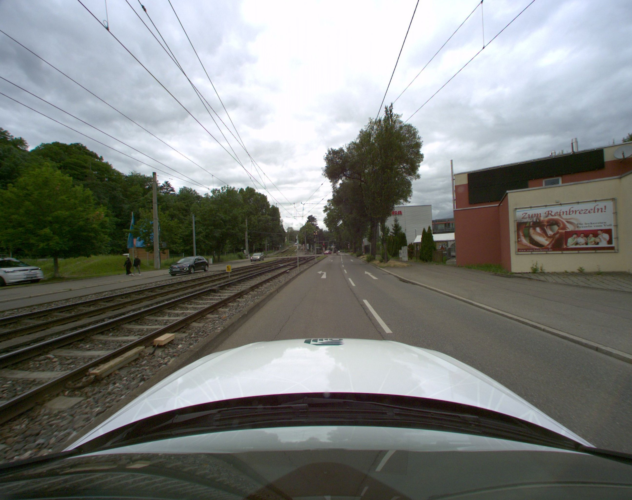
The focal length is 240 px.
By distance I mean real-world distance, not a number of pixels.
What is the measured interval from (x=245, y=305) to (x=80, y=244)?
65.4 ft

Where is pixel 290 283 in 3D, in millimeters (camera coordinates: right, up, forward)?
(-1415, -1624, 11288)

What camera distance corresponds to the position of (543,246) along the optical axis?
10815 mm

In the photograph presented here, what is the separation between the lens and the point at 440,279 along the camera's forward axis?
11568 mm

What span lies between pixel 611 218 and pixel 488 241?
587 cm

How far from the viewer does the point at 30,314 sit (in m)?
6.14

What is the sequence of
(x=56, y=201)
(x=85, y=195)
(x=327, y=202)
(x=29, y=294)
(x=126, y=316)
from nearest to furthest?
(x=126, y=316) → (x=29, y=294) → (x=56, y=201) → (x=85, y=195) → (x=327, y=202)

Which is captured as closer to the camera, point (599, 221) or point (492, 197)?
point (599, 221)

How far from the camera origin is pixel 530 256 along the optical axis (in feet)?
36.3

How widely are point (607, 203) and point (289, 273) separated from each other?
623 inches

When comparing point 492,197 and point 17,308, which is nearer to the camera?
point 17,308

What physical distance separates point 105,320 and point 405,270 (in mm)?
15454

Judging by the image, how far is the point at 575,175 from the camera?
1497 centimetres

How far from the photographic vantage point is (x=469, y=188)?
59.0 ft

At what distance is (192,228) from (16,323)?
33153 millimetres

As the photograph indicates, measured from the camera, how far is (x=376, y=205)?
20966 millimetres

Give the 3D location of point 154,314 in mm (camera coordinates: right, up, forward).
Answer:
(-4235, -1673, 6053)

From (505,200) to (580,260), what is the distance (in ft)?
13.5

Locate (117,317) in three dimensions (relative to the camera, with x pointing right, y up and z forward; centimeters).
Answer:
(-512, -170, 596)

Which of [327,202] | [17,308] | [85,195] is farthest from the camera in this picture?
[327,202]

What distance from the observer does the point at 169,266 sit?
35549 millimetres

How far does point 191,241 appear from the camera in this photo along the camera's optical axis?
120 ft

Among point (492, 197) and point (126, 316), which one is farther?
point (492, 197)
